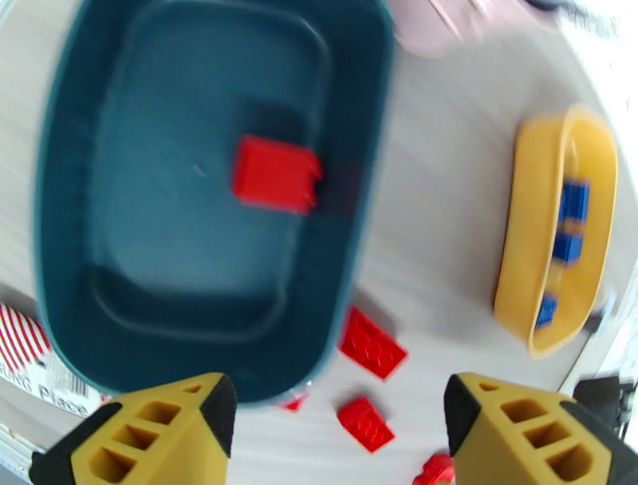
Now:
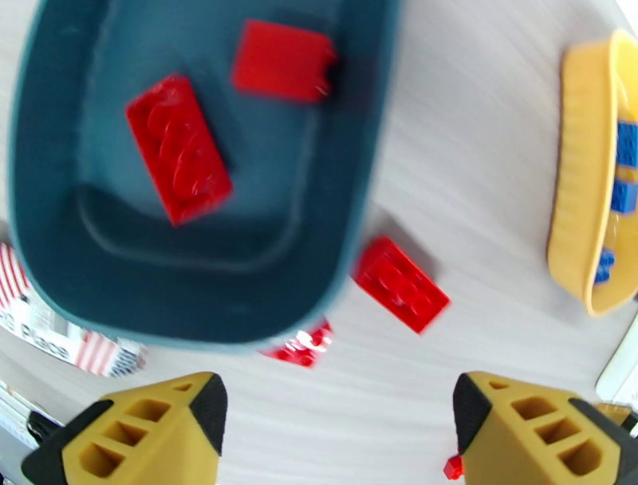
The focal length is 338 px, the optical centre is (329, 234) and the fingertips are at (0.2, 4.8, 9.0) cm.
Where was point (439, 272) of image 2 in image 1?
[399, 330]
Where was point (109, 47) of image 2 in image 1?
[111, 137]
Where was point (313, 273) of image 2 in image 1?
[303, 345]
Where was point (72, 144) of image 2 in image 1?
[82, 230]
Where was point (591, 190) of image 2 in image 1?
[536, 247]
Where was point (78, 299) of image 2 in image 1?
[95, 366]
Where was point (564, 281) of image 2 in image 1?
[510, 328]
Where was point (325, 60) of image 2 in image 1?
[313, 177]
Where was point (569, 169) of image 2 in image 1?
[515, 232]
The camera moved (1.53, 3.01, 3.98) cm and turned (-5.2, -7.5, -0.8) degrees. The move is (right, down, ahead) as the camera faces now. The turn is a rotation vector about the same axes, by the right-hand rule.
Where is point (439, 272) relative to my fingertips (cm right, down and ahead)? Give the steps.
In image 1: (399, 330)
Lens distortion: small, but the point shifts too little to triangulate reliably
Depth ≈ 22.6 cm
Right of the camera ≈ 7.7 cm
Down from the camera ≈ 2.6 cm
From the fingertips = (right, down, depth) - fingertips = (7.7, 2.6, 22.6) - (0.2, 4.8, 9.0) = (7.5, -2.2, 13.6) cm
Would closing now pinch that exact spot? no
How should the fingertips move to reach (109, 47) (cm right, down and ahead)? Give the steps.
In image 1: (111, 137)
Lens distortion: too large to triangulate
Depth ≈ 13.3 cm
Right of the camera ≈ -12.5 cm
Down from the camera ≈ -10.6 cm
From the fingertips = (right, down, depth) - fingertips = (-12.5, -10.6, 13.3) - (0.2, 4.8, 9.0) = (-12.7, -15.4, 4.3) cm
Would closing now pinch that exact spot? no
